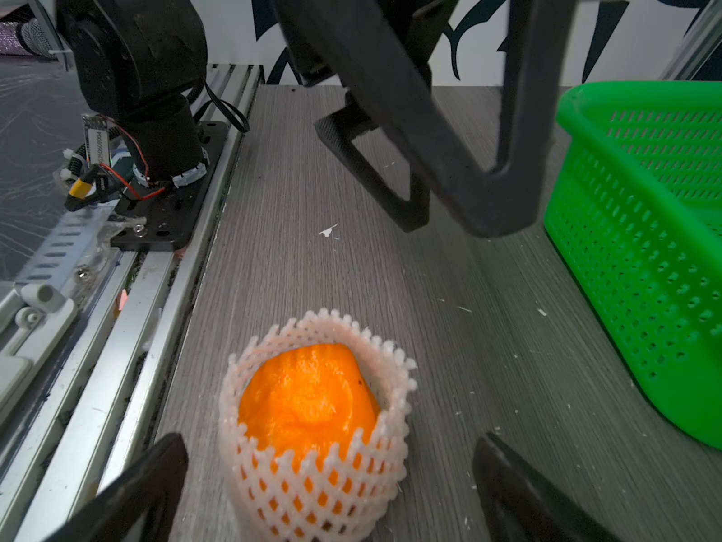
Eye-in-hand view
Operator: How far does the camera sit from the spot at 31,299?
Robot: 170mm
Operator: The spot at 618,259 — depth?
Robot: 205mm
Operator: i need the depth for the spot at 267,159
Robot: 341mm
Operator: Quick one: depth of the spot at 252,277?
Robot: 235mm
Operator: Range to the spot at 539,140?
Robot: 74mm
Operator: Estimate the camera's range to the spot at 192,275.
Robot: 231mm
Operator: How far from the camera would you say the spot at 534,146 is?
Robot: 74mm
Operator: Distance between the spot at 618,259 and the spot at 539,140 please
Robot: 178mm
